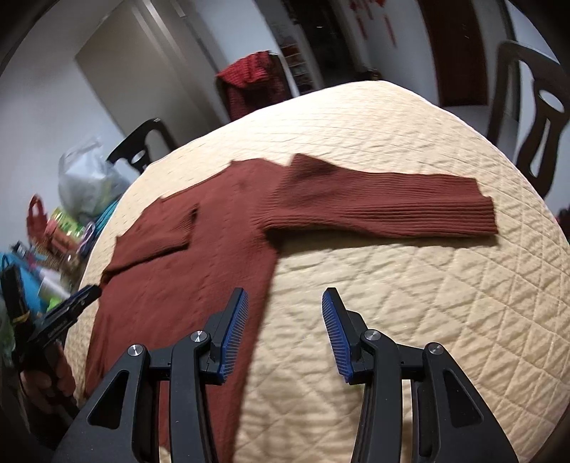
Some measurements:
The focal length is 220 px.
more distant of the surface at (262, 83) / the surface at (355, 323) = the surface at (262, 83)
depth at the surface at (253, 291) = 6.8in
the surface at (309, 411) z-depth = 4.1in
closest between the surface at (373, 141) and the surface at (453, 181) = the surface at (453, 181)
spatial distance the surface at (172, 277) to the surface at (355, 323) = 8.1in
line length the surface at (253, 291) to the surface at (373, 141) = 9.1in
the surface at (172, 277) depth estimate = 8.7in
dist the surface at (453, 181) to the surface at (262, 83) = 37.2in
